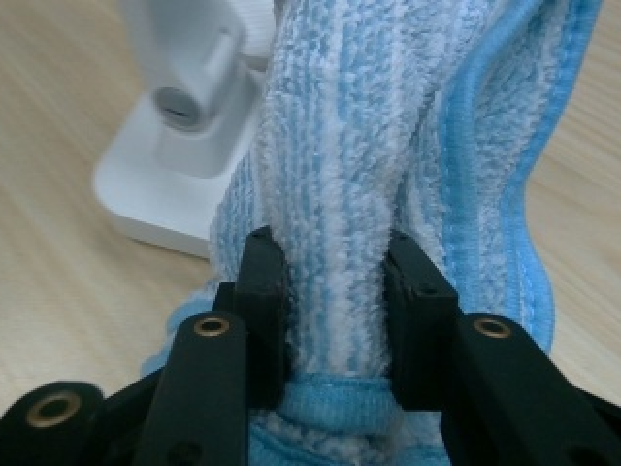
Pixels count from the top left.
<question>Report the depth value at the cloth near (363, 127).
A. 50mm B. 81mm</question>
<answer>B. 81mm</answer>
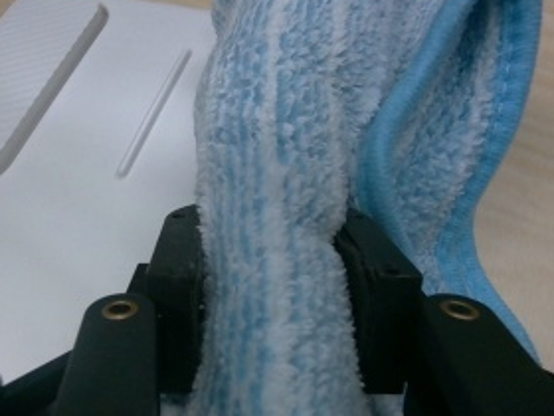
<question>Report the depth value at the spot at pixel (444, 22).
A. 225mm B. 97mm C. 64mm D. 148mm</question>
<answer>B. 97mm</answer>
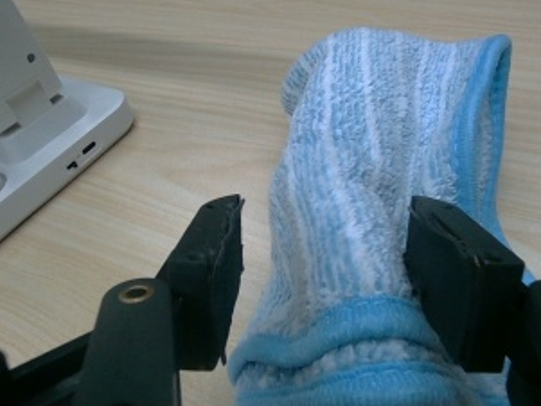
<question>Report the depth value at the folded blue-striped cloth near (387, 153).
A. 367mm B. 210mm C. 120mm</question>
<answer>C. 120mm</answer>
